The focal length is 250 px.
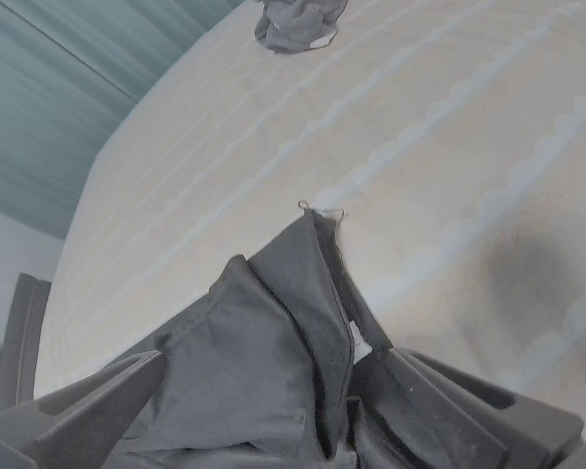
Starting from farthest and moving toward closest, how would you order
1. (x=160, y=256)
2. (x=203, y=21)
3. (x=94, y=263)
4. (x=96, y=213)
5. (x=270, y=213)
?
(x=203, y=21)
(x=96, y=213)
(x=94, y=263)
(x=160, y=256)
(x=270, y=213)

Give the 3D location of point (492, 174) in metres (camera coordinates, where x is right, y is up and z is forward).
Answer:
(0.121, 0.035, 0.125)

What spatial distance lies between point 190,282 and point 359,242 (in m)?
0.163

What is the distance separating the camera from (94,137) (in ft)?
4.178

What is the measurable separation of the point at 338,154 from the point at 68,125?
1865 millimetres

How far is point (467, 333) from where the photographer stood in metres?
0.105

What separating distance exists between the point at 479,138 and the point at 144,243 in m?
0.380

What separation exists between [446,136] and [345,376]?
0.531ft

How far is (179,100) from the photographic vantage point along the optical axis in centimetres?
51.5

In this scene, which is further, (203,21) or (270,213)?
(203,21)

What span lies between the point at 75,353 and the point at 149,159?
41.3 centimetres

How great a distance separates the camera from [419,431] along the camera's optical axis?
9.4 cm

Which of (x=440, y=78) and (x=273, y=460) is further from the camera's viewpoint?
(x=440, y=78)

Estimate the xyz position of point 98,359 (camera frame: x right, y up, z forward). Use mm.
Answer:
(-282, -187, 273)

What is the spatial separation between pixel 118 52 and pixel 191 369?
1613 mm

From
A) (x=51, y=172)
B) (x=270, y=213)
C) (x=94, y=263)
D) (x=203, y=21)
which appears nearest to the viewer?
(x=270, y=213)

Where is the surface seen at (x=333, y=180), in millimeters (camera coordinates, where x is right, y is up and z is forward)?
(31, 40, 184)

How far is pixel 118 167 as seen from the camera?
594 mm

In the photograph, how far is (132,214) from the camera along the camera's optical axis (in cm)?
37.8

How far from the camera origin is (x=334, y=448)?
0.098m

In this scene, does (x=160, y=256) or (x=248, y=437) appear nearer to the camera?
(x=248, y=437)

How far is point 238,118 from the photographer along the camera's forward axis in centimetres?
30.1

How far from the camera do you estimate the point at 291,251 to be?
0.147 metres
